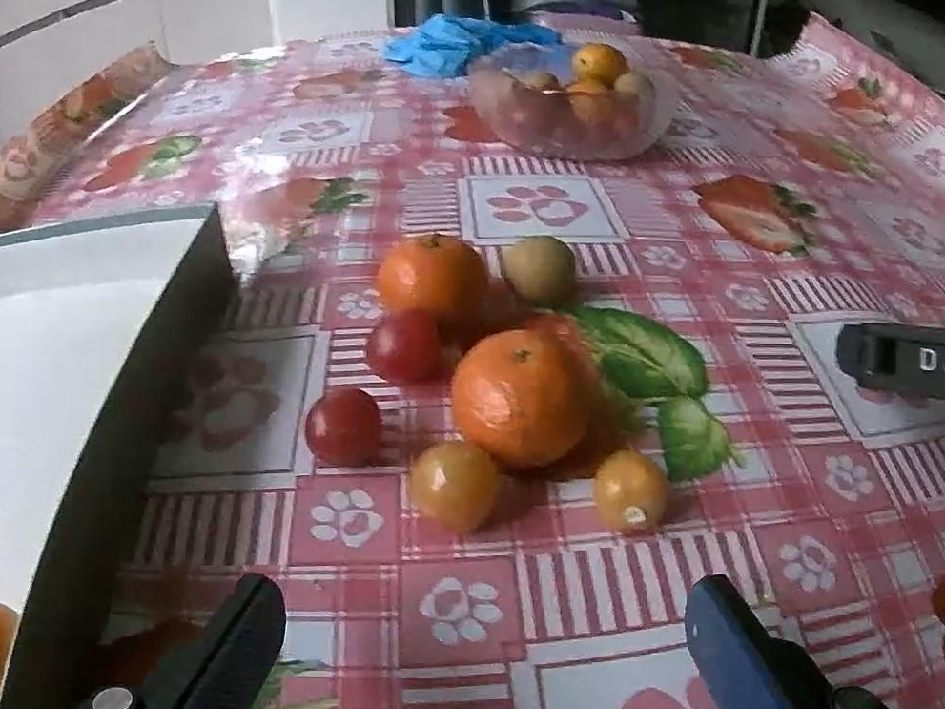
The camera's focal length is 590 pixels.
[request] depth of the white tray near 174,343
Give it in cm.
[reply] The white tray near 174,343 is at a depth of 17.9 centimeters.
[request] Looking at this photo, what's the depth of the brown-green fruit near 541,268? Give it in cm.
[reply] Seen from the camera, the brown-green fruit near 541,268 lies at a depth of 20.6 centimeters.
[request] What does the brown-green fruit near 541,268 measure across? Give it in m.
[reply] The true width of the brown-green fruit near 541,268 is 0.027 meters.
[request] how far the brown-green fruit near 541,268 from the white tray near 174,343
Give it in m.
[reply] The segment joining the brown-green fruit near 541,268 and the white tray near 174,343 has a length of 0.132 meters.
